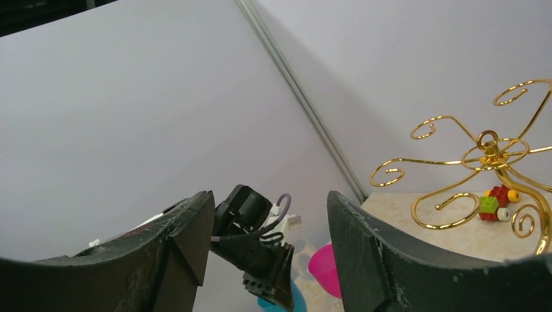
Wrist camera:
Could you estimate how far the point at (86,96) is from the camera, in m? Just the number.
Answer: 0.687
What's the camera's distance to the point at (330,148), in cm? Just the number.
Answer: 100.8
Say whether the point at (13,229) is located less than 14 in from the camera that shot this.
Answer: No.
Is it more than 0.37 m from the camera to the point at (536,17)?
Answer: Yes.
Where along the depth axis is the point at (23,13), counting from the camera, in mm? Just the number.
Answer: 2005
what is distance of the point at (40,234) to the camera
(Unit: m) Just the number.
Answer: 0.618
